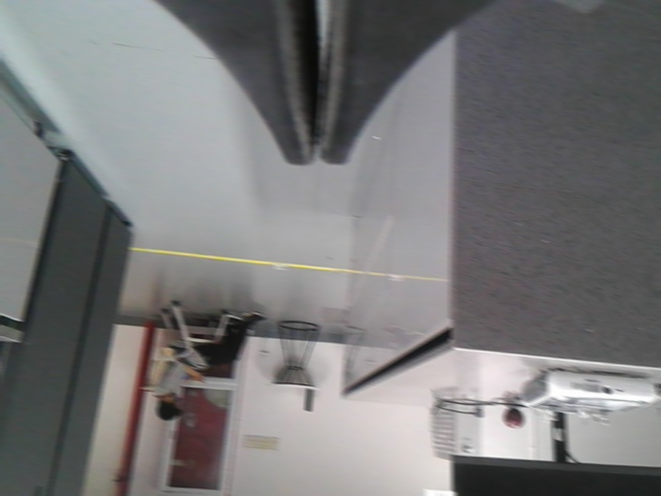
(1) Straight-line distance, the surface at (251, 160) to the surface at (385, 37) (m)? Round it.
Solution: 2.2
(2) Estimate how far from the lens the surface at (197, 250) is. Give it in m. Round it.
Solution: 3.6
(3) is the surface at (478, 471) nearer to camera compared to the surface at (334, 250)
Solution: yes
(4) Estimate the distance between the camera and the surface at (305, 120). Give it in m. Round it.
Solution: 0.1
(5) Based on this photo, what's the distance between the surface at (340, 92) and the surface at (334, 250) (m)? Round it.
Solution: 3.2
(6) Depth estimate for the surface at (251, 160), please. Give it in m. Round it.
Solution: 2.2
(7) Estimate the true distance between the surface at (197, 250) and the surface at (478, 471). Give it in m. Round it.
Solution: 2.6
